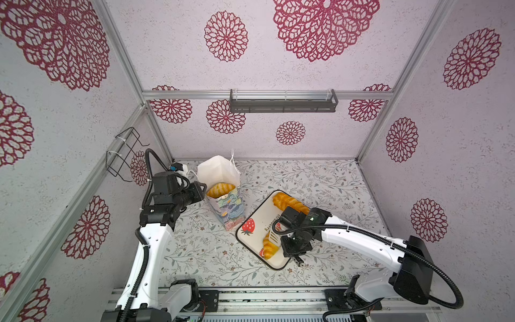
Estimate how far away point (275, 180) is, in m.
1.143
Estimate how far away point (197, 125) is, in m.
1.101
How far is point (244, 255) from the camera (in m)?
0.873
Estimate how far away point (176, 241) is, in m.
0.913
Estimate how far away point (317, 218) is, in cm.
55.6
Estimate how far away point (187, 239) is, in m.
0.921
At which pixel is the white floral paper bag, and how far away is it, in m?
(223, 184), 0.945 m
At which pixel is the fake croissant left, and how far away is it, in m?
(218, 189), 0.934 m
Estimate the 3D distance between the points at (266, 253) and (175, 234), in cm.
43.7
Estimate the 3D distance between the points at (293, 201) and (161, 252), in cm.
68.1
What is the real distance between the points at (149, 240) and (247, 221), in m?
0.545
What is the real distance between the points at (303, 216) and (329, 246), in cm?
37.8
